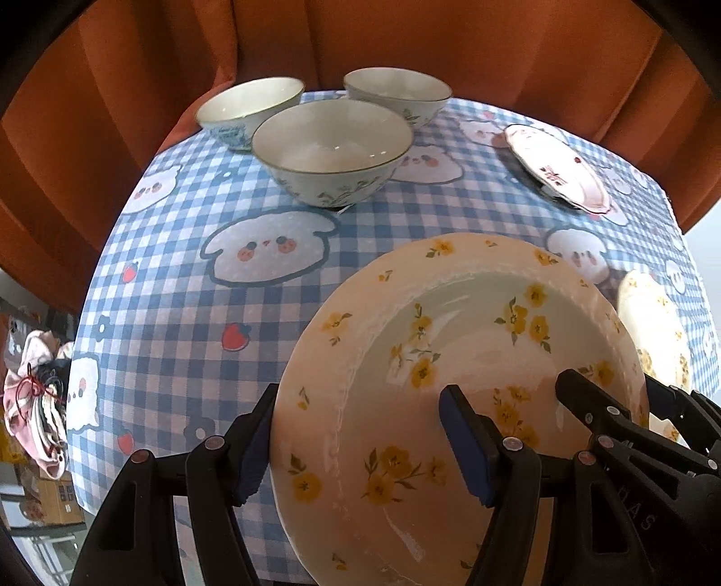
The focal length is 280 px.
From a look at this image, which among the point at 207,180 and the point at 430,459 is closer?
the point at 430,459

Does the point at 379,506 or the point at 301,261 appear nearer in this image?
the point at 379,506

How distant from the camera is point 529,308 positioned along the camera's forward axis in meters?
0.130

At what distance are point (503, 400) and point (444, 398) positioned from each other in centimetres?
3.8

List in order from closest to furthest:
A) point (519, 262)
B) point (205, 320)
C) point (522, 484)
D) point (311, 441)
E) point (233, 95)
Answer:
point (522, 484) < point (311, 441) < point (519, 262) < point (205, 320) < point (233, 95)

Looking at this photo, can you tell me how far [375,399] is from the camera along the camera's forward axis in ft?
0.364

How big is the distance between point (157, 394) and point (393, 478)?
0.606 ft

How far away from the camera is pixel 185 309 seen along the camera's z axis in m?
0.194

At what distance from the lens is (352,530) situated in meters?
0.076

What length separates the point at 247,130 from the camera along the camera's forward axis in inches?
8.27

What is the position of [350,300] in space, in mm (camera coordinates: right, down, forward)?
(-5, -6, 116)

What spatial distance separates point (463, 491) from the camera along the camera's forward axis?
0.103 m

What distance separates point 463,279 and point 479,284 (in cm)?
1.0

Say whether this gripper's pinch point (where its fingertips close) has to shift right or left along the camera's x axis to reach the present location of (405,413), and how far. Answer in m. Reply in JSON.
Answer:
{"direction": "right", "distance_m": 0.019}

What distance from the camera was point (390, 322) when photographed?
4.52 inches

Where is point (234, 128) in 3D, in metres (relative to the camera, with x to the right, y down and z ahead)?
(-0.125, -0.181, 0.203)

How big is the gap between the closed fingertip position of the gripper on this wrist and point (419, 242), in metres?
0.076

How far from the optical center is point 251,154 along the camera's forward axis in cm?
26.9

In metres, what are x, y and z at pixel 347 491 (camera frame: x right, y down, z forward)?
(-0.006, 0.063, 0.085)

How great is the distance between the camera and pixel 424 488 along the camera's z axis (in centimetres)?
10.3

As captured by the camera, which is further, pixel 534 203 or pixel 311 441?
pixel 534 203

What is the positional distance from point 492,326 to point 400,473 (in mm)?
86

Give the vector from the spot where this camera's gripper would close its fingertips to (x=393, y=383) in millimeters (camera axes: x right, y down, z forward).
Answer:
(13, -5, -12)

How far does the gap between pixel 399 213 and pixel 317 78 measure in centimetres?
31.1

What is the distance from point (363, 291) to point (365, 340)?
2.2cm

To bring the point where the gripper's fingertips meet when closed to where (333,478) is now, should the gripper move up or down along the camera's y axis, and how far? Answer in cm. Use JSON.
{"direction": "down", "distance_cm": 2.3}

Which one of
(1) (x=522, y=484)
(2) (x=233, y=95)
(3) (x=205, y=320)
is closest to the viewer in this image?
(1) (x=522, y=484)
